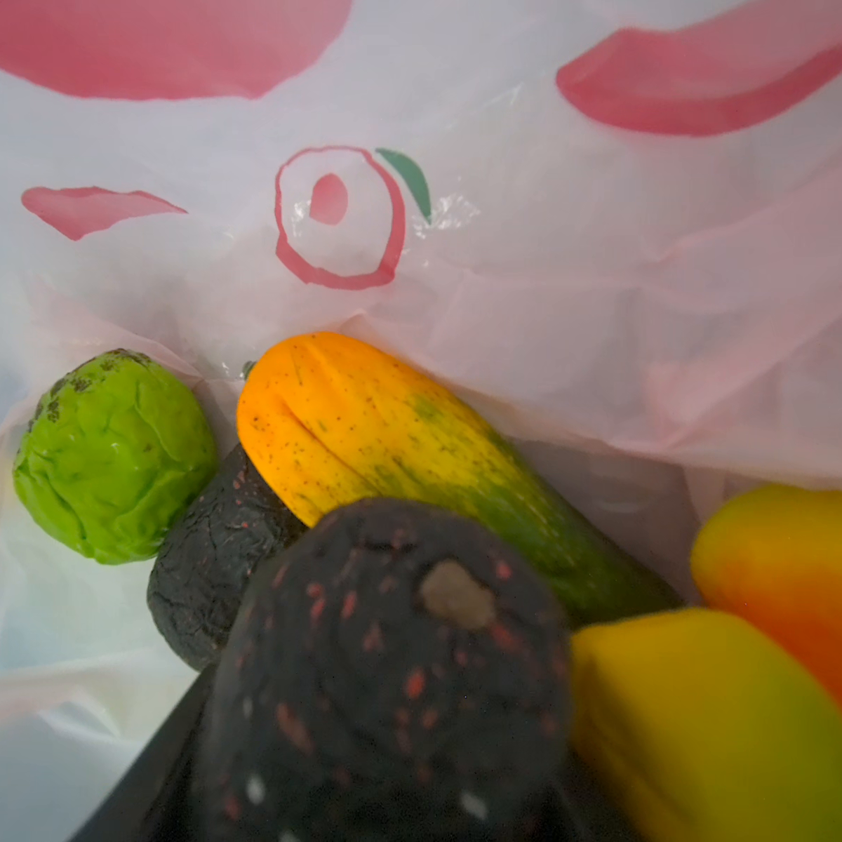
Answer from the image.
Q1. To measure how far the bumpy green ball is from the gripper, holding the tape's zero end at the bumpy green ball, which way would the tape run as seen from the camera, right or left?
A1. right

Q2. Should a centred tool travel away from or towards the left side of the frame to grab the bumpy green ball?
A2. towards

